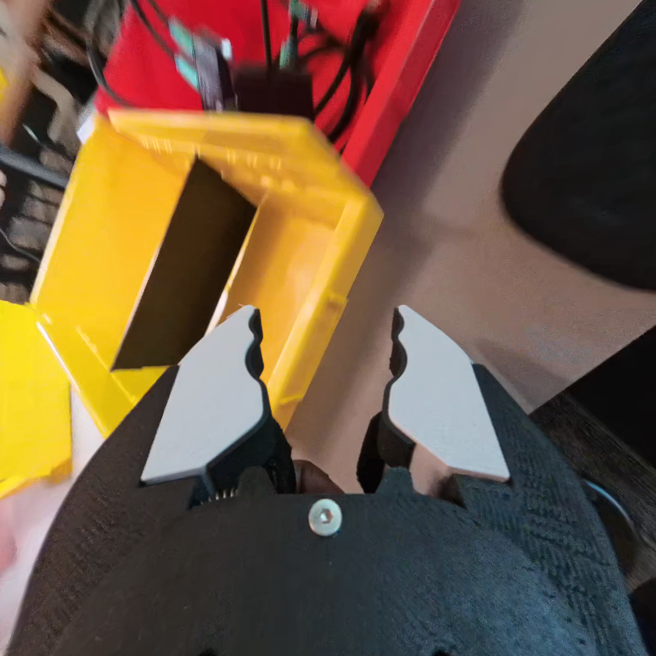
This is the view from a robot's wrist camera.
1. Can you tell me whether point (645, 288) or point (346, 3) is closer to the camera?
point (645, 288)
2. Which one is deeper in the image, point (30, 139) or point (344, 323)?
point (30, 139)
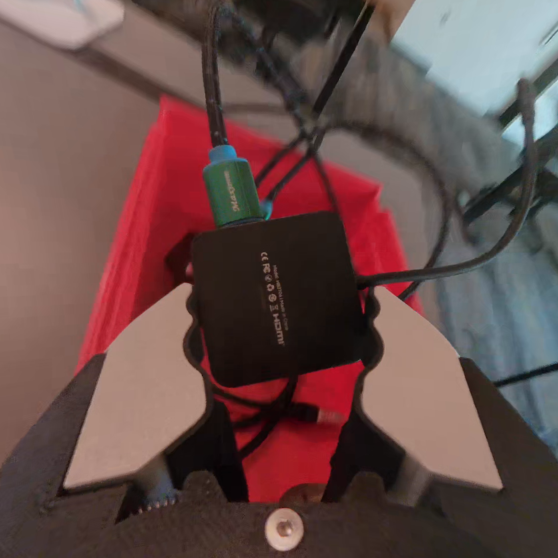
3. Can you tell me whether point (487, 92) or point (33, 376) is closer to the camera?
point (33, 376)
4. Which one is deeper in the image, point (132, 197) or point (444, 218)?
point (444, 218)
